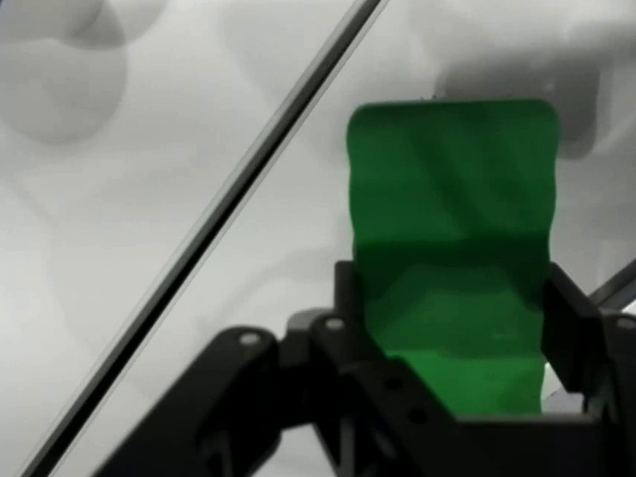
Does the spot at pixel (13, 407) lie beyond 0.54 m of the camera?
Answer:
no
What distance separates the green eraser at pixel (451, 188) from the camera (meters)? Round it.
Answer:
0.15
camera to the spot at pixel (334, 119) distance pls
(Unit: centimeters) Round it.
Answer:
24
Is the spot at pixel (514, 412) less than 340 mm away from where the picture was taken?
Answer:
yes
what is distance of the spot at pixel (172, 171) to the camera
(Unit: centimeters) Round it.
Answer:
27
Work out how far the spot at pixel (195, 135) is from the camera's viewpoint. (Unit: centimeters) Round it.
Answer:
26
